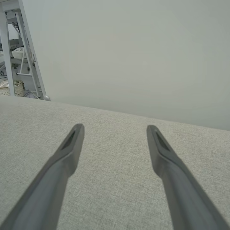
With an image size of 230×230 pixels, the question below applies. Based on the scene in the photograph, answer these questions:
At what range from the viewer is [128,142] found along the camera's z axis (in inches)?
10.80

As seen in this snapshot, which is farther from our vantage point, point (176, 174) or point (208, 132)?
point (208, 132)

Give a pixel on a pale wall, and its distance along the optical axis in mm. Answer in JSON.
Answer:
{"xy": [161, 64], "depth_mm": 488}

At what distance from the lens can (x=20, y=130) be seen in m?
0.311

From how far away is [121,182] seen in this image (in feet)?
0.653

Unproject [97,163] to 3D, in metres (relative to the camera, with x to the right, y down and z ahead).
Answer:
(-0.026, 0.071, 0.226)

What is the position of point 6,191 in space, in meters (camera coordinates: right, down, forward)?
(-0.138, 0.097, 0.189)

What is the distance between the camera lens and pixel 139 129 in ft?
1.030

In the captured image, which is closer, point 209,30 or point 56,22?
point 209,30

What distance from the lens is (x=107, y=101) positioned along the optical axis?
659mm

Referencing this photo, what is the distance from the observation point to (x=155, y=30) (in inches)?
17.76

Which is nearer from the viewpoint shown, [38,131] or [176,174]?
[176,174]

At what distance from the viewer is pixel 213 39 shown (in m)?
0.399

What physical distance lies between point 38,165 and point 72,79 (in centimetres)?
52.9

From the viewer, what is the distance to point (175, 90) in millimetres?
505

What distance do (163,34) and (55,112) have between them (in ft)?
1.212

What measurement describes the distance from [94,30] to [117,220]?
21.88 inches

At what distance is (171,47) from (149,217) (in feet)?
1.434
